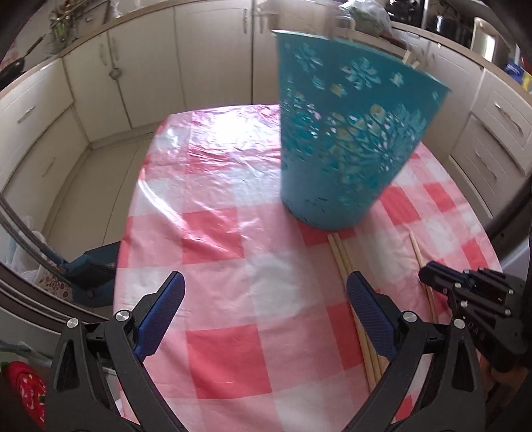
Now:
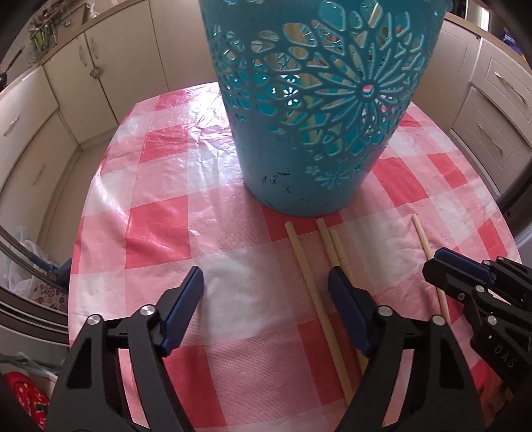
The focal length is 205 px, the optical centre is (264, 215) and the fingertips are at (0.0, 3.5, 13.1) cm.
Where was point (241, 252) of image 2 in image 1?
[284, 254]
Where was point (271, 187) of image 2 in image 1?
[310, 207]
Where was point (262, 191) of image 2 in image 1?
[301, 210]
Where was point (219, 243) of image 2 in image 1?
[267, 247]
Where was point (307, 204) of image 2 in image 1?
[333, 221]
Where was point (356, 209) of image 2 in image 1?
[365, 226]
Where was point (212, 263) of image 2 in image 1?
[262, 261]
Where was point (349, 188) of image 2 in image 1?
[363, 211]
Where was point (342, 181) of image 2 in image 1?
[360, 207]
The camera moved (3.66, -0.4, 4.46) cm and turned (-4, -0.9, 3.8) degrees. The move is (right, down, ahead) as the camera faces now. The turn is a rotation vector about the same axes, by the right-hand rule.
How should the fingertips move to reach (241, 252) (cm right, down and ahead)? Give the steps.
In image 1: (284, 254)
Lens distortion: small
Corrected for the turn = (284, 254) rotated by (4, 0.9, -3.8) degrees = (289, 238)
Disparity in x = 289 - 241 = 48 px
Pixels from centre = 289 - 264 = 25 px
Depth = (focal length * move right - pixels from centre * move ahead) / disparity = (205 * 3.66 - 25 * 4.46) / 48 = (750.3 - 111.5) / 48 = 638.8 / 48 = 13.3 cm
Right of the camera = (x - centre x) * depth / focal length = (241 - 264) * 13.3 / 205 = -1.5 cm
Down from the camera = (y - centre y) * depth / focal length = (252 - 215) * 13.3 / 205 = 2.4 cm
From the fingertips = (right, down, depth) - fingertips = (-1.5, 2.4, 13.3) - (0.0, 3.5, 13.1) = (-1.5, -1.1, 0.2) cm
Between the fingers? maybe
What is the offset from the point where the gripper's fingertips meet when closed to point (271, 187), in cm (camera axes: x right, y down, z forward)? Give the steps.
In image 1: (310, 207)
Lens distortion: small
Corrected for the turn = (310, 207) rotated by (4, 0.9, -3.8) degrees = (313, 189)
Disparity in x = 313 - 271 = 42 px
Pixels from centre = 313 - 264 = 49 px
Depth = (focal length * move right - pixels from centre * move ahead) / disparity = (205 * 3.66 - 49 * 4.46) / 42 = (750.3 - 218.54) / 42 = 531.76 / 42 = 12.7 cm
Right of the camera = (x - centre x) * depth / focal length = (271 - 264) * 12.7 / 205 = 0.4 cm
Down from the camera = (y - centre y) * depth / focal length = (187 - 215) * 12.7 / 205 = -1.7 cm
From the fingertips = (right, down, depth) - fingertips = (0.4, -1.7, 12.7) - (0.0, 3.5, 13.1) = (0.4, -5.2, -0.4) cm
Between the fingers? no
